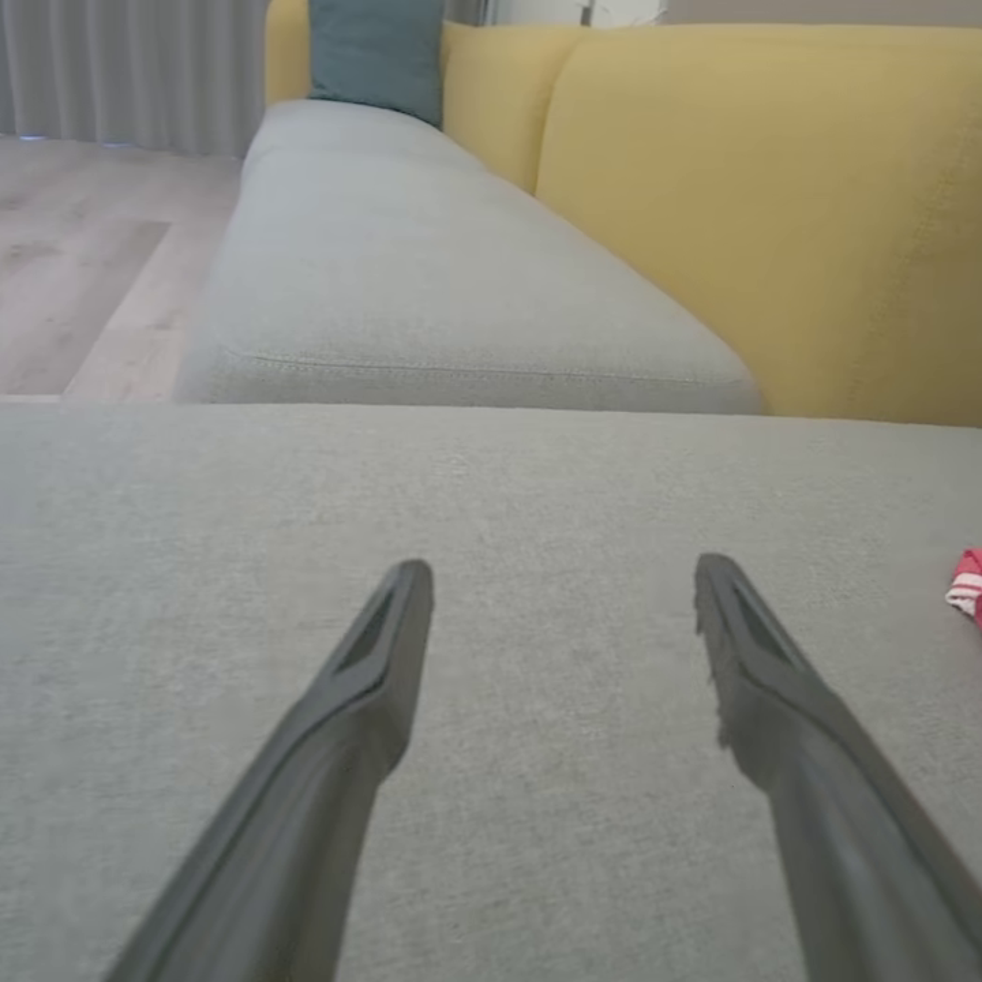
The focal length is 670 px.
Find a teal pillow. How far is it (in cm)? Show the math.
Position in the image: (374, 36)
Edge pixels: (311, 63), (438, 63)
Size in the image = 438 - 311 = 127 px
True size ≈ 43.2 cm
Depth = focal length · true size / size in the image = 670 · 43.2 / 127 = 227.9 cm
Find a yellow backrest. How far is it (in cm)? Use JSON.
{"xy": [870, 186], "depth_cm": 62.2}
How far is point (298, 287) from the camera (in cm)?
60.6
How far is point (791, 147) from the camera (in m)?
0.720
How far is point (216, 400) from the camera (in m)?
0.532
